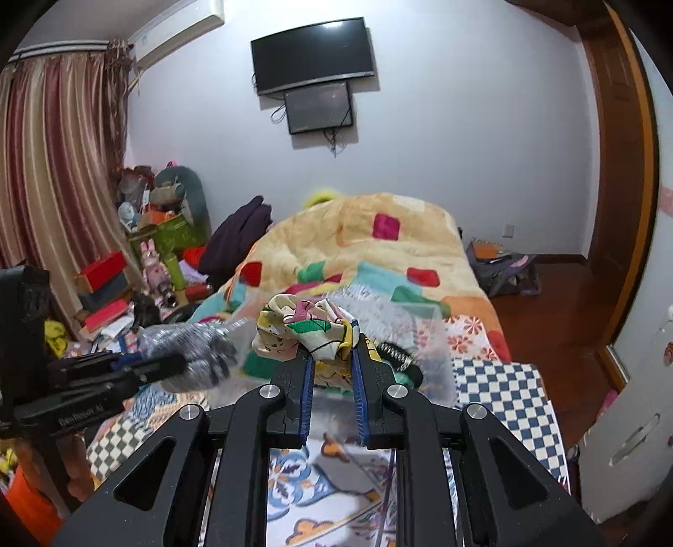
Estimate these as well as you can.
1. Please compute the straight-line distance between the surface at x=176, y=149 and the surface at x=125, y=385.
Just about 82.0 in.
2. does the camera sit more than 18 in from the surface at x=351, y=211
Yes.
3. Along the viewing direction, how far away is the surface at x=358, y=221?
31.8 in.
